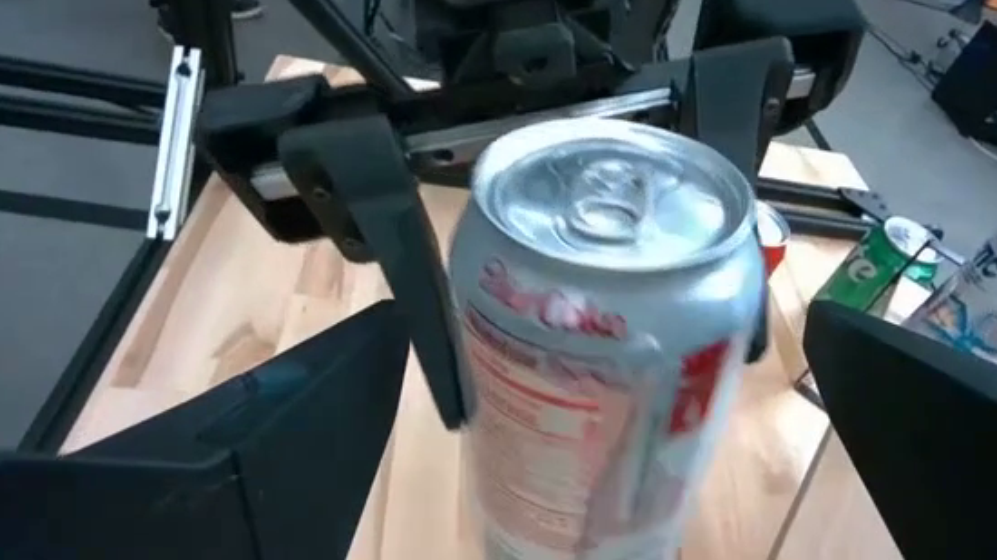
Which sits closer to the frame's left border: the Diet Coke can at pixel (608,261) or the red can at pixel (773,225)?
the Diet Coke can
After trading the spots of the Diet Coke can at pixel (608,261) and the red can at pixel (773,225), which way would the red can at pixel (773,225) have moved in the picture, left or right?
left
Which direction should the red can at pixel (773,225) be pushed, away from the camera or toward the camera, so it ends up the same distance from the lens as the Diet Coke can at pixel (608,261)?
toward the camera
